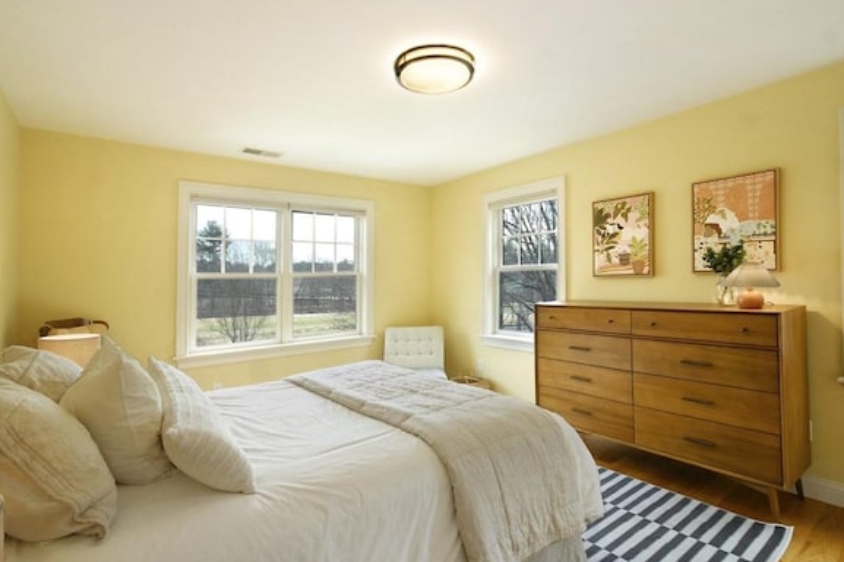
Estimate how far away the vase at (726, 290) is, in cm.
270.7
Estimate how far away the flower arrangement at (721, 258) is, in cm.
270.1
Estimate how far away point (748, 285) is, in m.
2.461
